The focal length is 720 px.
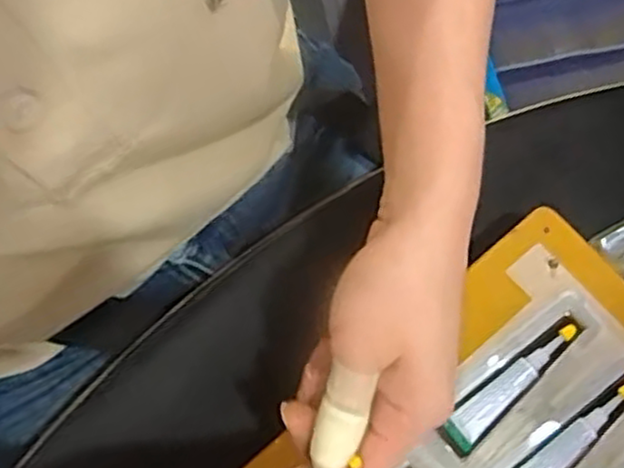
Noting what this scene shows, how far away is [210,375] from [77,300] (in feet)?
0.263

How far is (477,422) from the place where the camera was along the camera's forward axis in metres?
0.353

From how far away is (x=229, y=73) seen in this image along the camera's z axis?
0.307 meters

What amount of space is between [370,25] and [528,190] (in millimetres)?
140

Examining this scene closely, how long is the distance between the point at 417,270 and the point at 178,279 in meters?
0.223

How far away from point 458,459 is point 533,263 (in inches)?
4.26

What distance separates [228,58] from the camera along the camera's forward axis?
0.978ft

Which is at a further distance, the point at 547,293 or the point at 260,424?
the point at 260,424

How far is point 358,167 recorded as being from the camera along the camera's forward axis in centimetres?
52.5

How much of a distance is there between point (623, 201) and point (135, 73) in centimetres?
28.8

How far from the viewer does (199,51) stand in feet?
0.905

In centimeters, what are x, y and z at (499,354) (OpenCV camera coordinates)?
(9.8, 6.3, 36.1)

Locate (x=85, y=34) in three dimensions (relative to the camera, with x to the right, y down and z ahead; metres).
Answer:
(-0.064, -0.059, 0.231)

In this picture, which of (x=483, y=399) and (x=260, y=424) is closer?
(x=483, y=399)

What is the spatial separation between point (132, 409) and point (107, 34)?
0.247 meters

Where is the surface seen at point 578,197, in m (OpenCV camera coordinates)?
(0.160, -0.022, 0.408)

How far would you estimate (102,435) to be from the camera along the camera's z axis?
1.383 feet

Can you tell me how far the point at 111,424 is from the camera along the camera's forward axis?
1.389 ft

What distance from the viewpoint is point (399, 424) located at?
286 mm

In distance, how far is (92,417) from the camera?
0.426 meters
